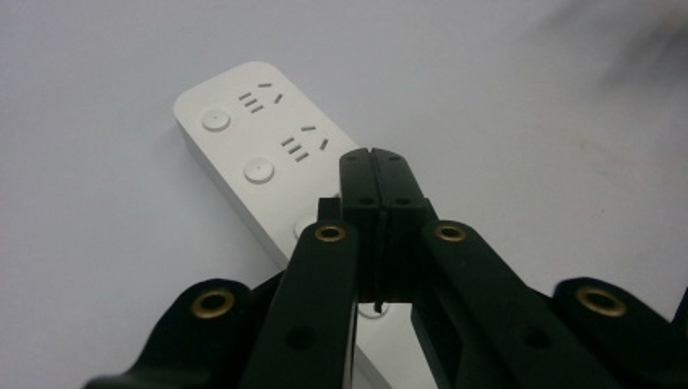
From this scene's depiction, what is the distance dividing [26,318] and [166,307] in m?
0.065

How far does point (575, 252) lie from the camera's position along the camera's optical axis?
200mm

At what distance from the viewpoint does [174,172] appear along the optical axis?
0.214 metres

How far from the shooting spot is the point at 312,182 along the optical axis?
18.0 cm

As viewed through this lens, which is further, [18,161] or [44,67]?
[44,67]

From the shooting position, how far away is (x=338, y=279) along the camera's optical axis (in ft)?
0.210

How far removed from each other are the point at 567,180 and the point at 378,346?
0.554ft

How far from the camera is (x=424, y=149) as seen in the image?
232 millimetres

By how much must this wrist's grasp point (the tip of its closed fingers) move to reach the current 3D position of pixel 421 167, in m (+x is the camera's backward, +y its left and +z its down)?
(-0.113, -0.039, -0.019)

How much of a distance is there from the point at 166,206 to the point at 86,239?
4.3cm

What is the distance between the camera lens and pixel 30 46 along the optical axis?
265mm

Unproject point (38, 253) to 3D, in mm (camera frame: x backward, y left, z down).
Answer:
(-185, 162, 31)

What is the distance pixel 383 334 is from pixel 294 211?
0.069 meters

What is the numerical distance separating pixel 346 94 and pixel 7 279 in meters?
0.221

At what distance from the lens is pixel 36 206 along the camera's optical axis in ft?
0.651

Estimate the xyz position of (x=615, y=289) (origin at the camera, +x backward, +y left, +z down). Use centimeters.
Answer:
(-6.3, -4.9, 1.7)

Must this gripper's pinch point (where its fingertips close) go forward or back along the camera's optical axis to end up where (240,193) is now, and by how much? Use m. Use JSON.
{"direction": "forward", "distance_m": 0.062}

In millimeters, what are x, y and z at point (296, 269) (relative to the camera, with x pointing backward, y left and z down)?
(-66, 9, 14)

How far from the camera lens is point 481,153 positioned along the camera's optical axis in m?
0.233

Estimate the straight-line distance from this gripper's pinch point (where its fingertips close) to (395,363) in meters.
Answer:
0.072

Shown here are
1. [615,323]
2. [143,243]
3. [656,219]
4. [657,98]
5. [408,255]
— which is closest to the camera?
[615,323]

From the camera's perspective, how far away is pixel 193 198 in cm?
20.6

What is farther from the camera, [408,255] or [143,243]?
[143,243]

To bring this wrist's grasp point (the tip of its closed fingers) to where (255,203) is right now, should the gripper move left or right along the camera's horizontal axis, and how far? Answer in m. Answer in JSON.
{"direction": "left", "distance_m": 0.053}

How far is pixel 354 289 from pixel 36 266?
0.201 m

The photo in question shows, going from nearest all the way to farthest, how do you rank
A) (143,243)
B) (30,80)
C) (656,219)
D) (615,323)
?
(615,323) → (143,243) → (656,219) → (30,80)

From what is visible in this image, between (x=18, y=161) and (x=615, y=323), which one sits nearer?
(x=615, y=323)
